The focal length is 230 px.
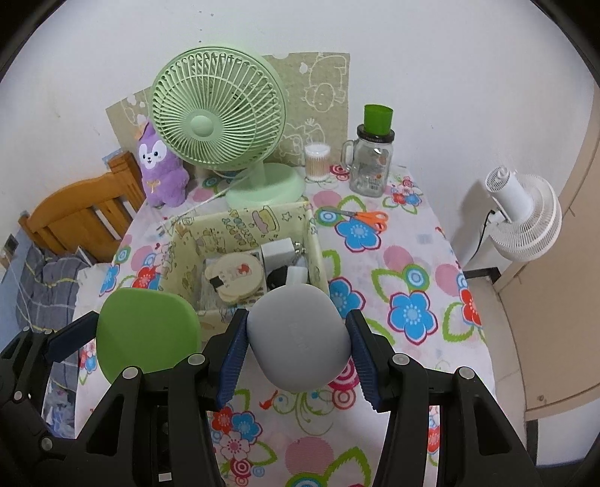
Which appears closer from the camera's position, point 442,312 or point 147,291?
point 147,291

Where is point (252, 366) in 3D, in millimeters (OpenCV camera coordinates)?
(-59, 144, 274)

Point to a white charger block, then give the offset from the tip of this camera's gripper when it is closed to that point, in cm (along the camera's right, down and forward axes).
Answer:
(277, 253), offset (-3.0, -4.1, 19.7)

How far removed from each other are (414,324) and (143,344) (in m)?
0.318

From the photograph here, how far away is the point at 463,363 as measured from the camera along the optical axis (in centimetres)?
24.2

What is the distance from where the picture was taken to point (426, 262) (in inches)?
13.79

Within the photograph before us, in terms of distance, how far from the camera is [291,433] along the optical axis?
0.716 ft

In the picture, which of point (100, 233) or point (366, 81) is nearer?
point (366, 81)

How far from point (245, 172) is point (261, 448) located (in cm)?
52.5

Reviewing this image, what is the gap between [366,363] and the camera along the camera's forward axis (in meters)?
0.080

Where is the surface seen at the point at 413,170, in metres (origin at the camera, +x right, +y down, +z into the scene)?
(0.326, -0.244, 0.562)

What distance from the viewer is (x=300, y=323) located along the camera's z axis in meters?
0.106

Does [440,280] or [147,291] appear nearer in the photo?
[147,291]

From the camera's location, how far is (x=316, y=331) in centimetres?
10.4

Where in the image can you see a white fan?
(521, 221)

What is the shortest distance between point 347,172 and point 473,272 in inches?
43.85

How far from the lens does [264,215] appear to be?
31.6 cm

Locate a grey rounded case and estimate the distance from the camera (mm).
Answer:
(300, 337), 103 mm

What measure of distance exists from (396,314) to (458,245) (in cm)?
77.7

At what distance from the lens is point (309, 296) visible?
0.367 feet
